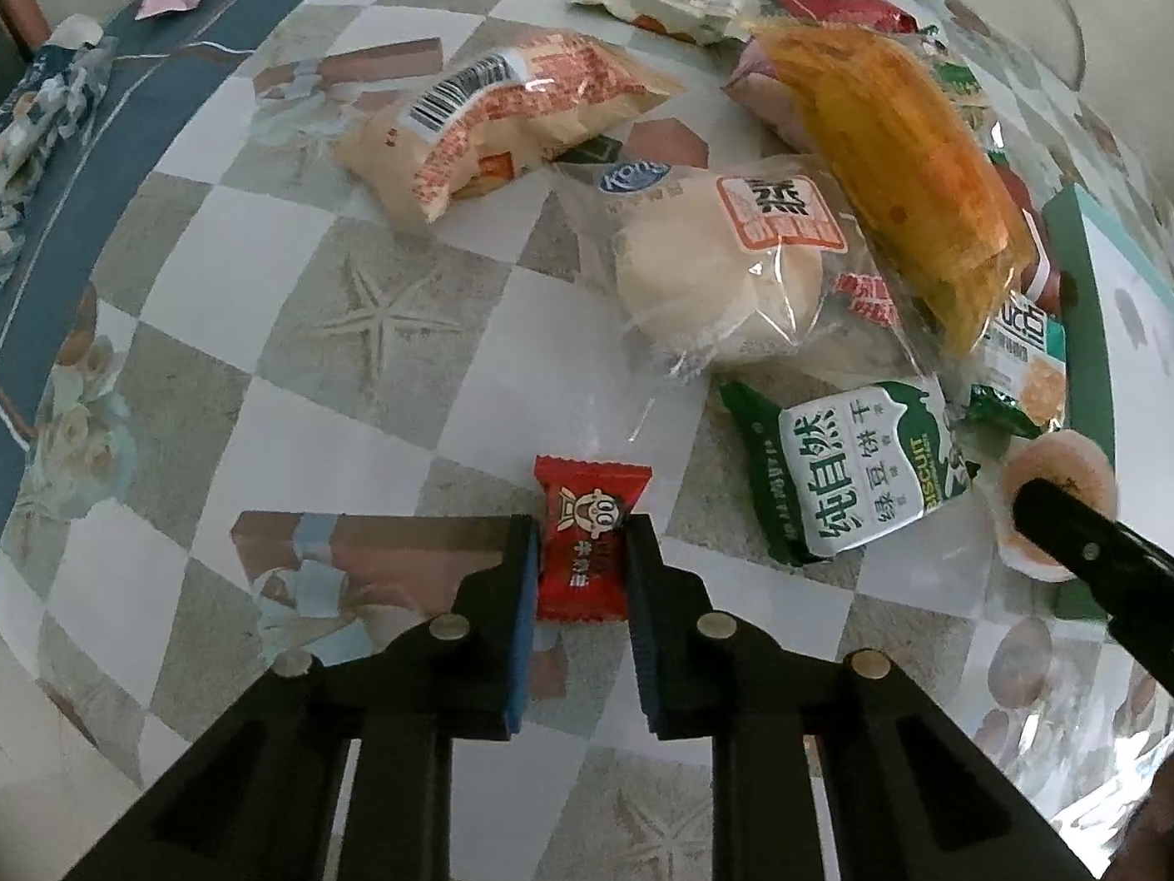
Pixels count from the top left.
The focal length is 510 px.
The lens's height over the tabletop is 14 cm.
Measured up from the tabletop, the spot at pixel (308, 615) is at 0 cm.
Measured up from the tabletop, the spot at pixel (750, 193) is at 5 cm.
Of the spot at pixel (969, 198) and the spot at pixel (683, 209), the spot at pixel (969, 198) is higher.
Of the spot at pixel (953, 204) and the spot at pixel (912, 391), the spot at pixel (953, 204) is higher.
